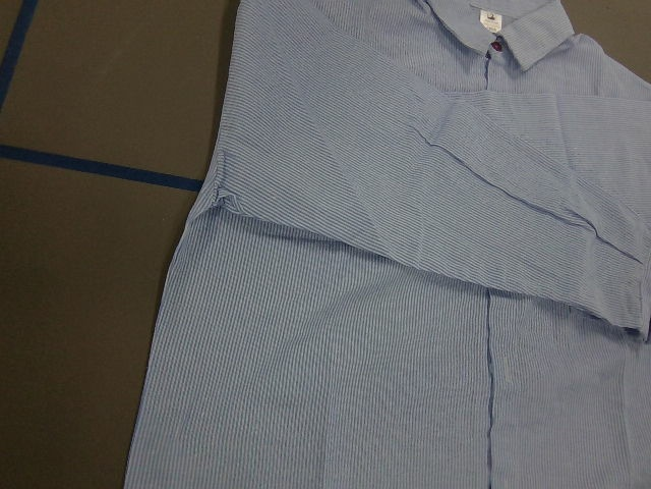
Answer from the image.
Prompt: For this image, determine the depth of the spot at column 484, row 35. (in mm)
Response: The camera is 485mm from the spot at column 484, row 35.

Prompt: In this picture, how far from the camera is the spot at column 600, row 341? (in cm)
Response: Around 42.3cm.

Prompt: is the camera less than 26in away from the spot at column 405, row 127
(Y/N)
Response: Y

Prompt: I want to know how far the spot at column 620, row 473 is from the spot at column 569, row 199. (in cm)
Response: Looks like 24.3cm.

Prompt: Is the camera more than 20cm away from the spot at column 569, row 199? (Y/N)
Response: Y

